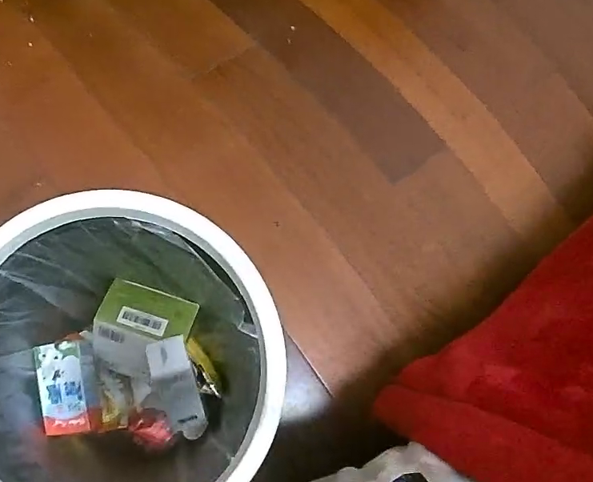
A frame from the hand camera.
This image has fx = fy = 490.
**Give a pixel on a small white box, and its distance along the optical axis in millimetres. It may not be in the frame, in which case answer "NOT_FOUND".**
column 176, row 381, 405mm

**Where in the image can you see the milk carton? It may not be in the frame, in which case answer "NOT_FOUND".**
column 64, row 393

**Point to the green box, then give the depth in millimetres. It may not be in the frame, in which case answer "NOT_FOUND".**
column 148, row 309, 415mm

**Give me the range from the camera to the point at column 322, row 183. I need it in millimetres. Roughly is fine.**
642

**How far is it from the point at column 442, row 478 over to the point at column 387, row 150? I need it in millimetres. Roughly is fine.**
482

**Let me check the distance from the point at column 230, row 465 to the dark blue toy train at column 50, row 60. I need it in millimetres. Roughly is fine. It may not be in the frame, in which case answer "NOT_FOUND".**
NOT_FOUND

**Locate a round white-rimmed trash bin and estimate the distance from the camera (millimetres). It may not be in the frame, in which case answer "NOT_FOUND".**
column 104, row 201, 315mm

